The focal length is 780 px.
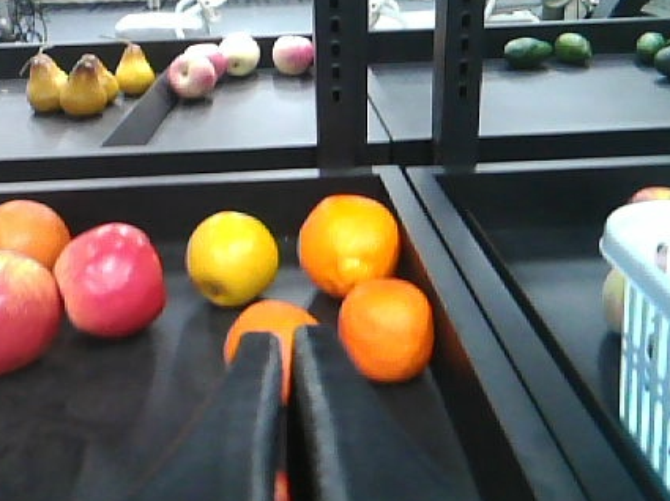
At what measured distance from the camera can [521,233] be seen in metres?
0.85

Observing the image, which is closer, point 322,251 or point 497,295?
point 497,295

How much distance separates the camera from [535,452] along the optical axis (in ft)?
1.43

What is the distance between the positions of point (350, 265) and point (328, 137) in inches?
8.27

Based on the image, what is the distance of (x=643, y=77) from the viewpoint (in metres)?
1.44

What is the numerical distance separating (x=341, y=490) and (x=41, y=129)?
1.26m

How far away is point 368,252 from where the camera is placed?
0.68 metres

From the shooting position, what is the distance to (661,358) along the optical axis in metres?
0.47

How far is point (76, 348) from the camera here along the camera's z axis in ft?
2.13

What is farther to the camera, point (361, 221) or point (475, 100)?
point (475, 100)

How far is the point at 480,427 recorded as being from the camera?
0.50 m

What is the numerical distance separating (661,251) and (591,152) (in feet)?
1.42

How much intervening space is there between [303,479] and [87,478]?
45.3 cm

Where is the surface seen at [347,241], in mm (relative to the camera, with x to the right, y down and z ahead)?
(11, -8, 680)

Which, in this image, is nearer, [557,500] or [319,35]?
[557,500]

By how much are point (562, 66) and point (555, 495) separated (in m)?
1.25

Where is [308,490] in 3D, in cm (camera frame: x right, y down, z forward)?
(-0.3, 2.9, 9.7)

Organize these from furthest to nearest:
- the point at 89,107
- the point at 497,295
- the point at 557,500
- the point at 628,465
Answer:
the point at 89,107
the point at 497,295
the point at 628,465
the point at 557,500

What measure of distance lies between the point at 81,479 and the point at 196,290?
10.27 inches

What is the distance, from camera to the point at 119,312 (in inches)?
24.37

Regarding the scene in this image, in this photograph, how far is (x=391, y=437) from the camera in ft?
0.29

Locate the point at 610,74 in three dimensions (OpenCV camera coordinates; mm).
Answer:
(508, -326, 1462)

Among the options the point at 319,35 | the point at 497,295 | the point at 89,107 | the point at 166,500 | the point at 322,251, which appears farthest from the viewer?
the point at 89,107
